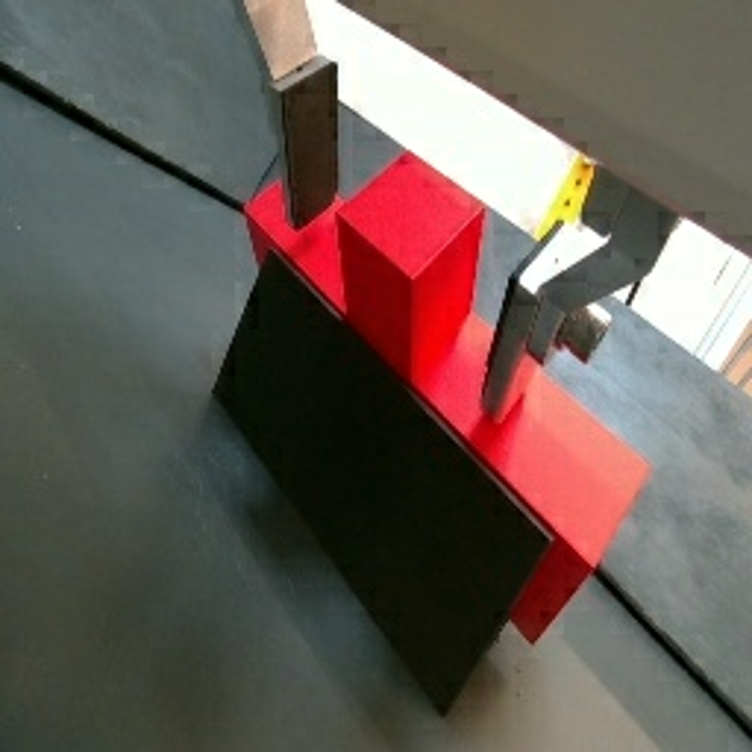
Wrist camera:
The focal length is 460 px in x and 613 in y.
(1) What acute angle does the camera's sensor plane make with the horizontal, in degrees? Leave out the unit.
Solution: 77
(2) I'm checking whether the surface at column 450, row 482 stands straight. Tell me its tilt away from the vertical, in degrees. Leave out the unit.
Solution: 0
